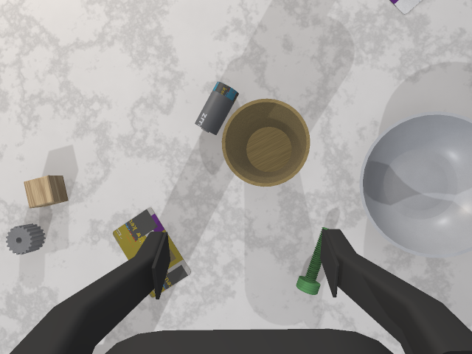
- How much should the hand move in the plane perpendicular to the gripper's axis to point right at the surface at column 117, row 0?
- left by 14.1 centimeters, up by 10.4 centimeters
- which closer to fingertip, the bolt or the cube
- the bolt
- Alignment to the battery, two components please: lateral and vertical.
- left by 2.6 centimeters, up by 0.1 centimeters
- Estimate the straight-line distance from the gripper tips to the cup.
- 25.6 centimeters
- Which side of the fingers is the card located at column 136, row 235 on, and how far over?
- left by 11.6 centimeters
